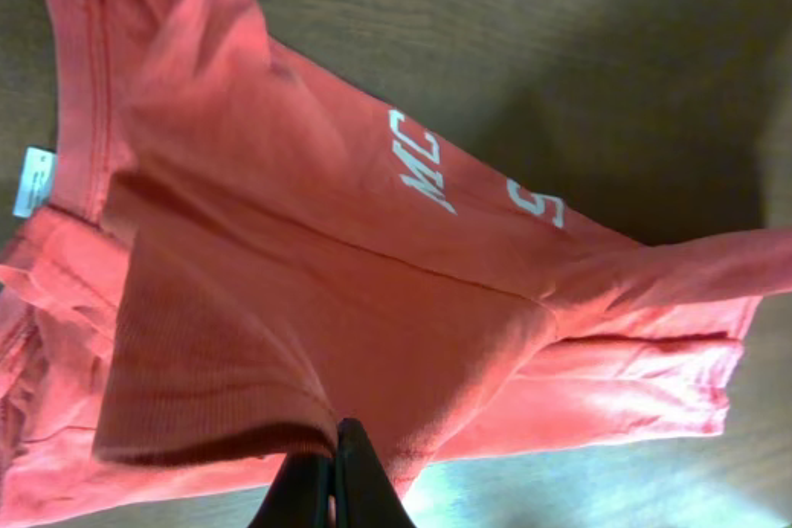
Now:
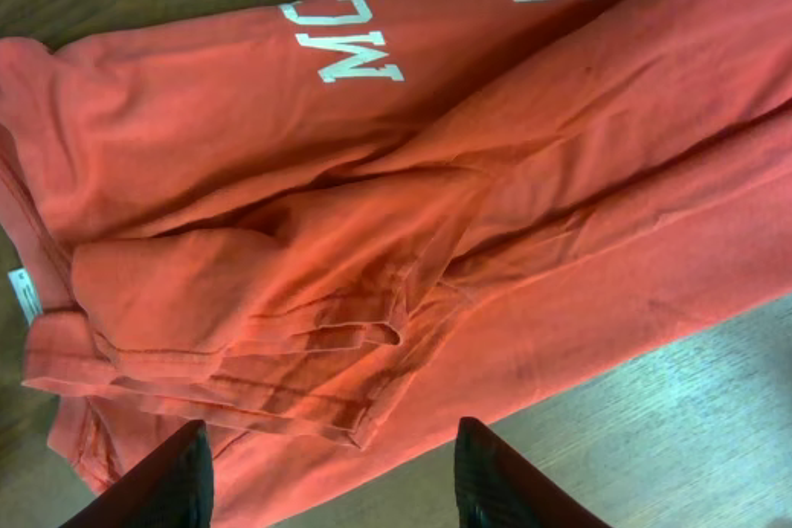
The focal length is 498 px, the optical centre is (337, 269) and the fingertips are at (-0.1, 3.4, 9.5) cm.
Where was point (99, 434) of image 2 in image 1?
[25, 350]
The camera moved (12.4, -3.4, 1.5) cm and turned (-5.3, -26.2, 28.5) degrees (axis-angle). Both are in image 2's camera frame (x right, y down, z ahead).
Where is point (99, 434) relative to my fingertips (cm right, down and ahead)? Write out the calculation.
Same point in image 1: (25, 350)
Lens distortion: small
Without the rotation = (25, 350) rotated by (5.3, 26.2, -28.5) degrees = (333, 364)
Shift in x = 333 - 99 = 234 px
Pixels from centre = 333 - 337 = -4 px
Depth = (focal length × move right - pixels from centre × move ahead) / shift = (498 × 12.4 - (-4) × 1.5) / 234 = (6175.2 - (-6)) / 234 = 6181.2 / 234 = 26.4 cm
Right of the camera ≈ -12.8 cm
Down from the camera ≈ 8.9 cm
From the fingertips = (right, down, depth) - fingertips = (-12.8, 8.9, 26.4) - (-0.1, 3.4, 9.5) = (-12.7, 5.5, 16.9) cm
If I closed now, would that point be between the fingertips? no
